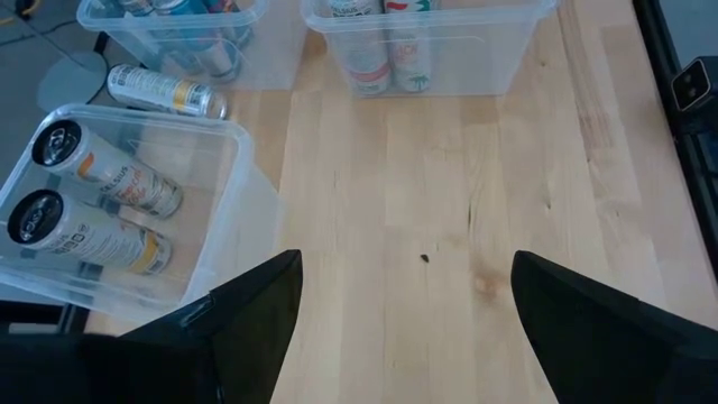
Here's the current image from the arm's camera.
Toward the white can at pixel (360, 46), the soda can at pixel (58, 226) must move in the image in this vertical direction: up.
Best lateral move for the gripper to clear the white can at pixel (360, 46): right.
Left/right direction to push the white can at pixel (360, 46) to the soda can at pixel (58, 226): left.
